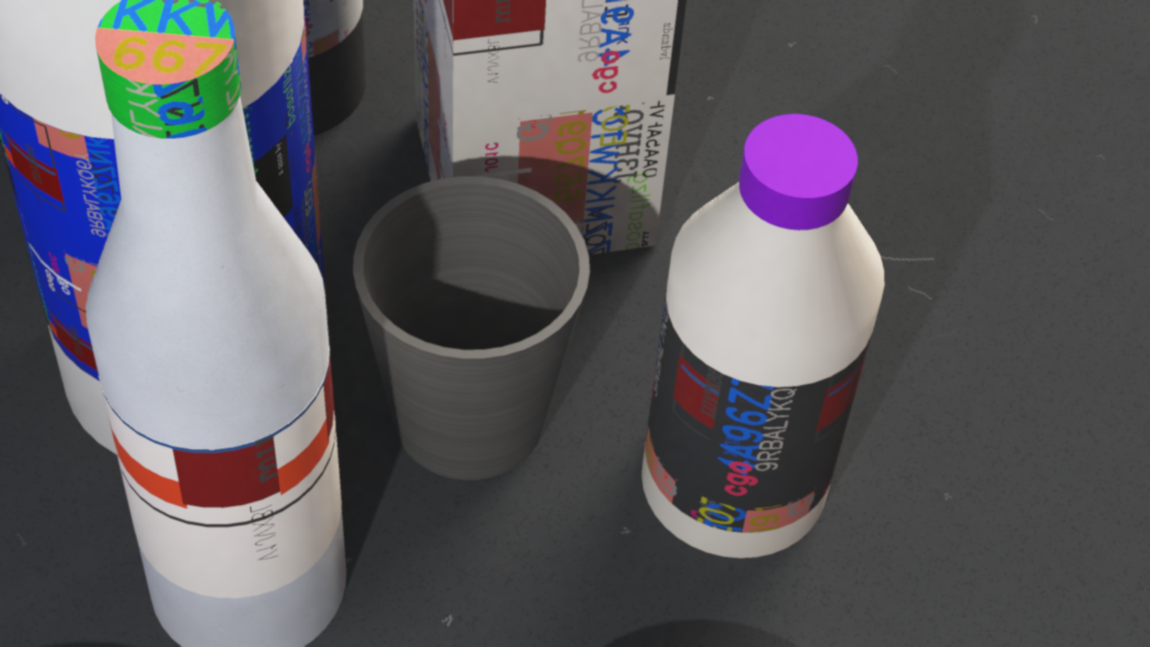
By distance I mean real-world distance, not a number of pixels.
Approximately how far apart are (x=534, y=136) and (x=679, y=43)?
57 mm

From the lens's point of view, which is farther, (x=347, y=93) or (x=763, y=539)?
(x=347, y=93)

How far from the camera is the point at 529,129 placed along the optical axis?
2.109 feet

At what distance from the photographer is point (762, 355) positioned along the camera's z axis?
54.6cm

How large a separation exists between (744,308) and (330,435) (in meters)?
0.118

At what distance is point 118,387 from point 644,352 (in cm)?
22.6

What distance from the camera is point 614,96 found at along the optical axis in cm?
64.0

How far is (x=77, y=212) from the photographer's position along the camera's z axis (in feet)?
1.781

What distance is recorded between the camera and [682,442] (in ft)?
1.953

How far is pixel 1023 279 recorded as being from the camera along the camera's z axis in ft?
2.313

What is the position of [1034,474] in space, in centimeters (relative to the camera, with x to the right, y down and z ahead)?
(15.1, 5.0, 65.4)

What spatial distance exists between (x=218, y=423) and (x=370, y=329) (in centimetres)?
10.3

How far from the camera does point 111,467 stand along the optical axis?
25.09 inches

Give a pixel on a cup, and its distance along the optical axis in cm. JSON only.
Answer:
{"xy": [470, 296], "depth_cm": 64.7}

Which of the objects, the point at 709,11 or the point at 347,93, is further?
the point at 709,11

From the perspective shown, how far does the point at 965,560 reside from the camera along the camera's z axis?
632 millimetres

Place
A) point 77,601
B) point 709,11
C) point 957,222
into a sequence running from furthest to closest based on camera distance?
1. point 709,11
2. point 957,222
3. point 77,601

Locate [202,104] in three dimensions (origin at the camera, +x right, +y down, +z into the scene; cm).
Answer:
(-8.1, -4.8, 43.3)
